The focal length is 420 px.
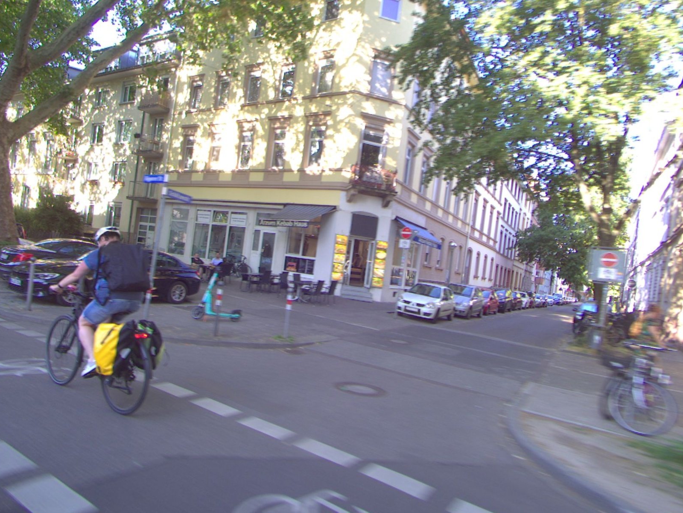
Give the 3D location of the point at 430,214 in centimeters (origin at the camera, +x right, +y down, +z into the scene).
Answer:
(528, -236, 2499)

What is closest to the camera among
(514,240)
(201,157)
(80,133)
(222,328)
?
(222,328)

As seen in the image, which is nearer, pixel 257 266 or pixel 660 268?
pixel 257 266

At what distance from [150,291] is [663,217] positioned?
1289 inches

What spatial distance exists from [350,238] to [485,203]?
2008 centimetres

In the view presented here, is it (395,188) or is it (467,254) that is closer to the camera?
(395,188)

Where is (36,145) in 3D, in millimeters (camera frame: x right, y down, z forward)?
(-25987, -9071, 35980)

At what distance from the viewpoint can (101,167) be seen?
100ft

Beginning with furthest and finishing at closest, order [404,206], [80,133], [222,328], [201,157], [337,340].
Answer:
1. [80,133]
2. [201,157]
3. [404,206]
4. [337,340]
5. [222,328]

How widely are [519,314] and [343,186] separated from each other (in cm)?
1701

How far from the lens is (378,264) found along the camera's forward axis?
20147mm

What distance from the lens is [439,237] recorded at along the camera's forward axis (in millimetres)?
26700

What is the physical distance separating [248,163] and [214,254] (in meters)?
5.36

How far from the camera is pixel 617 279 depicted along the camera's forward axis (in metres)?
11.4

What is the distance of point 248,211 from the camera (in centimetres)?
2269

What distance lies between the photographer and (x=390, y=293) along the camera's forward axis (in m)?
21.3

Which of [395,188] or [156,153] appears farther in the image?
[156,153]

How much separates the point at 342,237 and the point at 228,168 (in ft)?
28.0

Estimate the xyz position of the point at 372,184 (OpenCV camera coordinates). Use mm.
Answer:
(1424, -3127, 19236)

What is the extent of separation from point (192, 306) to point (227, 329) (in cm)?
304

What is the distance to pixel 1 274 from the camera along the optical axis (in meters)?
11.1

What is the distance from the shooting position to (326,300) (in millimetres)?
17703

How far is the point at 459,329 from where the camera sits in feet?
50.8
